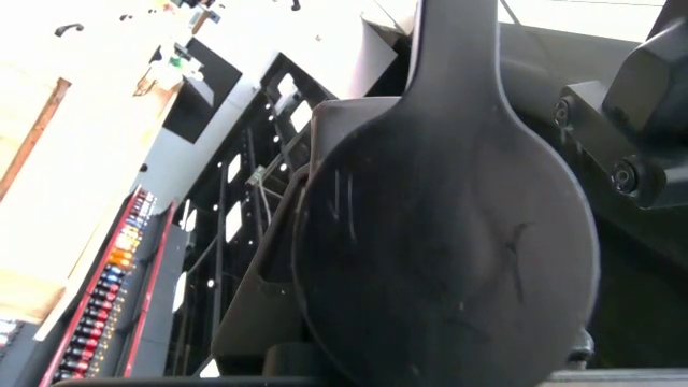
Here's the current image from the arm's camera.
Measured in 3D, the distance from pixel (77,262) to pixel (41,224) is 0.18 metres.
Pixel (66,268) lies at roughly 0.73 metres from the camera.
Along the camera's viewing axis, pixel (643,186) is 0.18 metres out.
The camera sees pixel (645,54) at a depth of 0.18 metres.
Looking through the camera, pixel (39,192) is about 0.87 metres away.
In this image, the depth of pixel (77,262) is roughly 0.73 metres.
